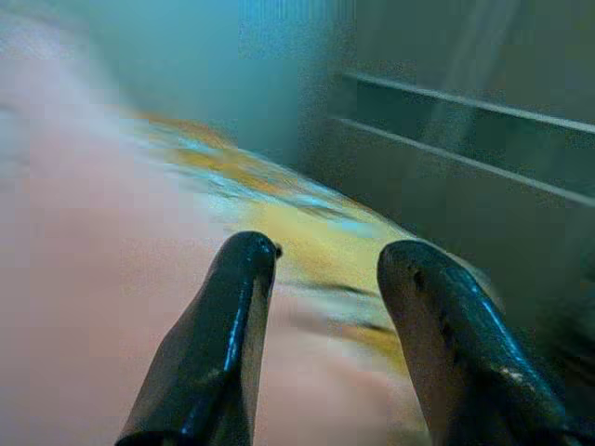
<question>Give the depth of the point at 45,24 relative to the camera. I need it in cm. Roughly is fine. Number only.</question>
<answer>90</answer>
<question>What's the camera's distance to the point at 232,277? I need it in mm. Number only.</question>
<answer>74</answer>
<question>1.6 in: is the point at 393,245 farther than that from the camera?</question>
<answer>Yes</answer>
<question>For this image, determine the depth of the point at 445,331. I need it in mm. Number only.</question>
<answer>66</answer>
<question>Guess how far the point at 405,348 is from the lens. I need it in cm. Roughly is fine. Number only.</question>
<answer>9</answer>
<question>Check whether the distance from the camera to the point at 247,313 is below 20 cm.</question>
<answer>Yes</answer>
